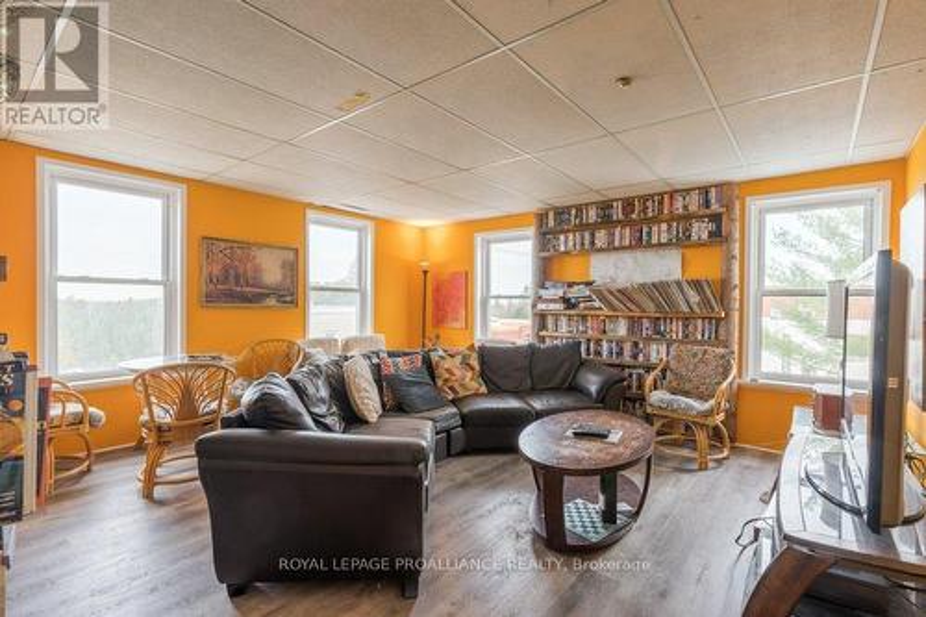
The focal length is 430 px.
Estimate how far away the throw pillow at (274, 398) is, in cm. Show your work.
Edge pixels: (240, 410), (308, 410)
True span: about 29.1 cm
Span in pixels = 308 - 240 = 68 px
Depth = focal length * true span / span in pixels = 430 * 29.1 / 68 = 184.0 cm
